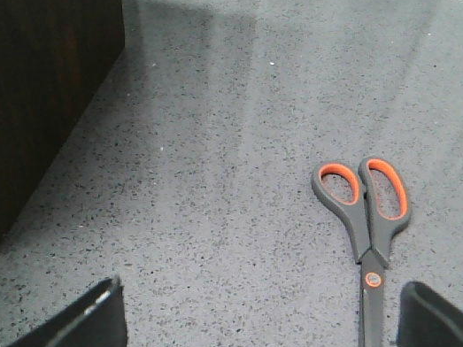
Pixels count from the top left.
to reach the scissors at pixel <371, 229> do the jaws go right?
Yes.

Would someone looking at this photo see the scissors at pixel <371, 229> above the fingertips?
Yes.

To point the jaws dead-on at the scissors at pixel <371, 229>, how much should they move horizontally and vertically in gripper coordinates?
Right by 7.7 centimeters, down by 6.7 centimeters.

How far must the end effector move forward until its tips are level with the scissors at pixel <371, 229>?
~18.9 centimeters.

